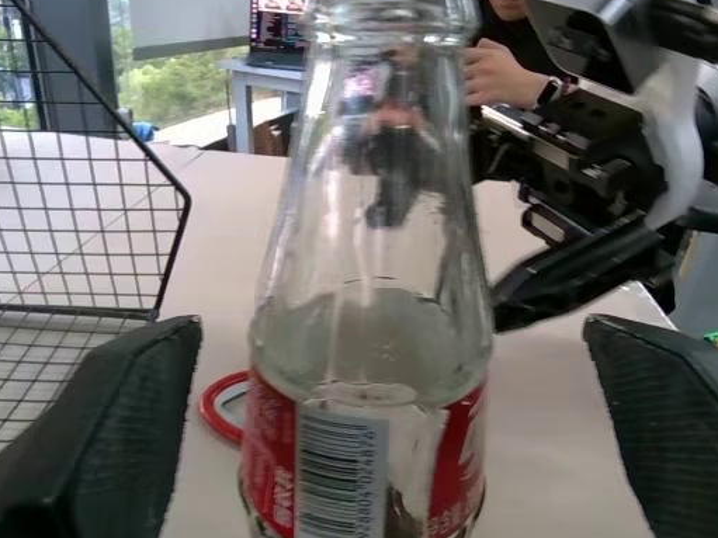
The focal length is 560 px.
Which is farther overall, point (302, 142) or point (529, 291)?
point (529, 291)

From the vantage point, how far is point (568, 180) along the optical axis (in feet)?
0.69

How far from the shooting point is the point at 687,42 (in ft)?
0.56

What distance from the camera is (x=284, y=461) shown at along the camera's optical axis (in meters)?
0.10

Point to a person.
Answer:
(503, 42)

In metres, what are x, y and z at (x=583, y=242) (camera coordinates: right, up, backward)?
(0.076, 0.009, -0.189)

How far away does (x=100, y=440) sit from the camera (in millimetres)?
59

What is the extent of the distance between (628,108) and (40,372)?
0.868 feet

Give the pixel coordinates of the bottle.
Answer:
(366, 378)

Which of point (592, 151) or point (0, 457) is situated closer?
point (0, 457)

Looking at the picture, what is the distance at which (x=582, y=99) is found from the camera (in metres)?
0.21

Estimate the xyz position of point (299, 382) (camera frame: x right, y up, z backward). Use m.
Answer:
(-0.011, -0.021, -0.100)

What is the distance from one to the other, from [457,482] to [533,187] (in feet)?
0.49

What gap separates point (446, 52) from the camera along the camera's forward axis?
0.330ft

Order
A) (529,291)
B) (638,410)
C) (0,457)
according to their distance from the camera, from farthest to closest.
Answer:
(529,291) > (638,410) > (0,457)

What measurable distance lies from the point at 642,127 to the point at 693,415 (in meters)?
0.16

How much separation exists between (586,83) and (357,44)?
5.63 inches

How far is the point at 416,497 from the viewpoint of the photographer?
4.09 inches

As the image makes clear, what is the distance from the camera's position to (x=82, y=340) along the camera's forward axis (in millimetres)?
270
